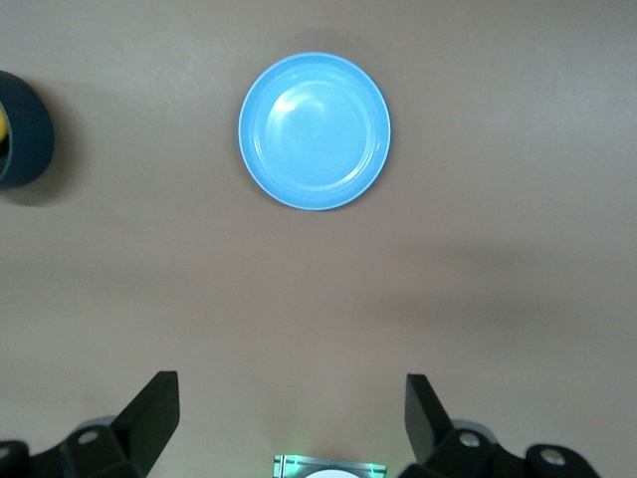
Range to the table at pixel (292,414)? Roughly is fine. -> 25in.
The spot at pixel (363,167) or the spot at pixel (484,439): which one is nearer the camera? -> The spot at pixel (484,439).
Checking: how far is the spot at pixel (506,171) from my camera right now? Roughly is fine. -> 21in.
